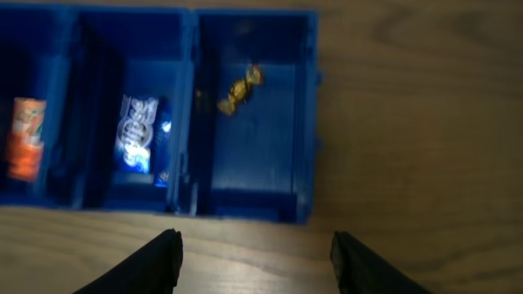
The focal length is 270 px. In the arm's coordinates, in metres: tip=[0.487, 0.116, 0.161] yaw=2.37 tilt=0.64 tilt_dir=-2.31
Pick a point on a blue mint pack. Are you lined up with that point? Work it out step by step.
Blue mint pack: at (135, 131)
Spot straight below the gripper: (265, 207)
Gap right in the image ≈ -0.125 m
Gap up in the image ≈ 0.067 m
Image right, in the arm's axes = (cos(yaw), sin(yaw)) = (cos(2.37), sin(2.37)) = (-0.717, 0.697)
Image up, in the arm's axes = (-sin(yaw), cos(yaw)) = (-0.697, -0.717)
Move = gap right · image right + gap up · image up = -0.125 · (-0.717, 0.697) + 0.067 · (-0.697, -0.717) = (0.043, -0.135) m
Target = tip + move = (0.487, 0.116) + (0.043, -0.135) = (0.530, -0.019) m
Distance to move = √(0.043² + (-0.135)²) = 0.142 m
Lined up (within 0.02 m)? 0.142 ≥ 0.02, so no
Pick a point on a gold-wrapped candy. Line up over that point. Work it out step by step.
Gold-wrapped candy: at (240, 90)
Spot straight below the gripper: (265, 207)
Gap right in the image ≈ -0.027 m
Gap up in the image ≈ 0.114 m
Image right, in the arm's axes = (cos(yaw), sin(yaw)) = (cos(2.37), sin(2.37)) = (-0.717, 0.697)
Image up, in the arm's axes = (-sin(yaw), cos(yaw)) = (-0.697, -0.717)
Move = gap right · image right + gap up · image up = -0.027 · (-0.717, 0.697) + 0.114 · (-0.697, -0.717) = (-0.060, -0.101) m
Target = tip + move = (0.487, 0.116) + (-0.060, -0.101) = (0.427, 0.015) m
Distance to move = √((-0.060)² + (-0.101)²) = 0.117 m
Lined up before moving (within 0.02 m)? 0.117 ≥ 0.02, so no
